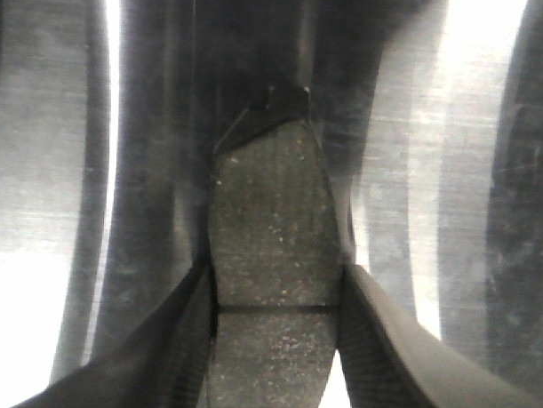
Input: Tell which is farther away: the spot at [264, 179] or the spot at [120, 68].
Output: The spot at [120, 68].
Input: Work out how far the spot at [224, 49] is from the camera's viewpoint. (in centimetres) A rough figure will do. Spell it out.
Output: Twelve centimetres.
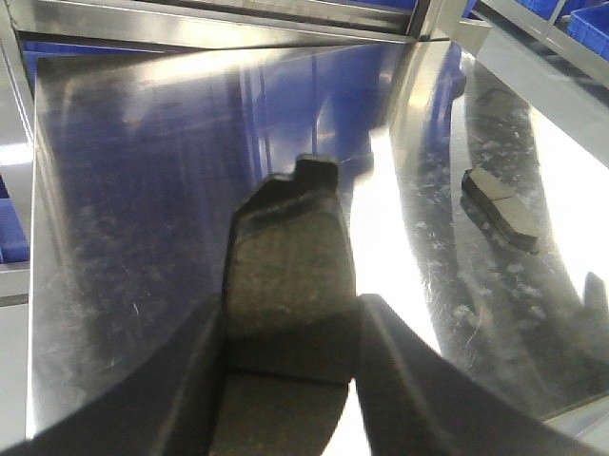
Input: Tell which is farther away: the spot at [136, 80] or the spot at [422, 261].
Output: The spot at [136, 80].
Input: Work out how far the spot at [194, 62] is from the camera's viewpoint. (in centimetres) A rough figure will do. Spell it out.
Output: Sixty-one centimetres.
